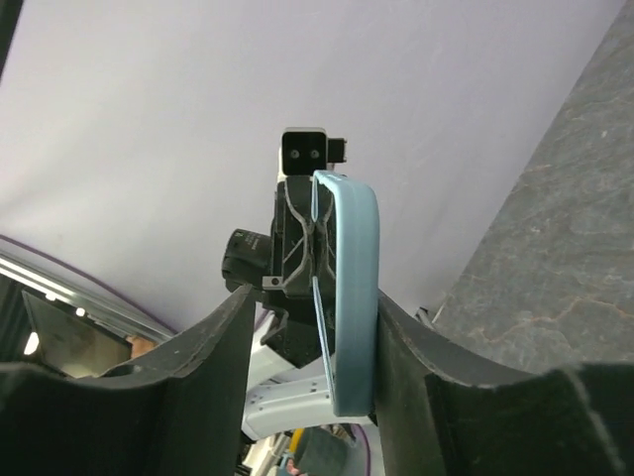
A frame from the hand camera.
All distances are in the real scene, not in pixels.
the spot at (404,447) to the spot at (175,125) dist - 75.4 centimetres
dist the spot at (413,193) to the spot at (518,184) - 18.3 centimetres
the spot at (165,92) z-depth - 71.9 centimetres
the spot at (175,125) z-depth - 73.2 centimetres
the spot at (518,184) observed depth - 65.8 centimetres
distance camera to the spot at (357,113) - 72.2 centimetres
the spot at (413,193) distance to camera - 75.1 centimetres
